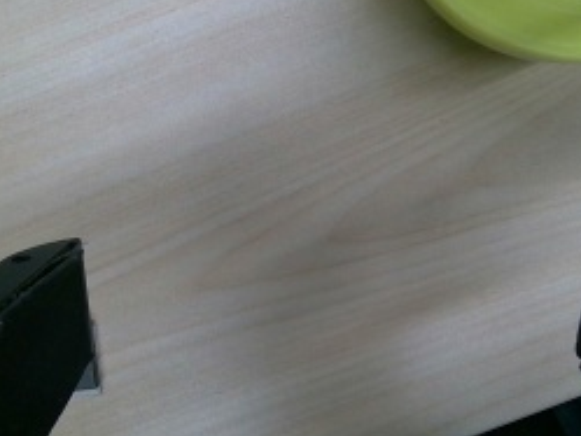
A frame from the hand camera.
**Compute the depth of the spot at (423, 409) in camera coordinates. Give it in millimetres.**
Looks like 145mm.

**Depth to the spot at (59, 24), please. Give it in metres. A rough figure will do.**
I'd say 0.15m.

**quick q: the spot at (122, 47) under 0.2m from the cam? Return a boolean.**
true

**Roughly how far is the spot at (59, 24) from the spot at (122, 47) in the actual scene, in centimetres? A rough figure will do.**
Around 2cm, point to point.

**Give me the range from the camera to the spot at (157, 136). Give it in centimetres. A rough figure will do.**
Roughly 15cm.

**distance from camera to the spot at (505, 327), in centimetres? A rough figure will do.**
15cm.

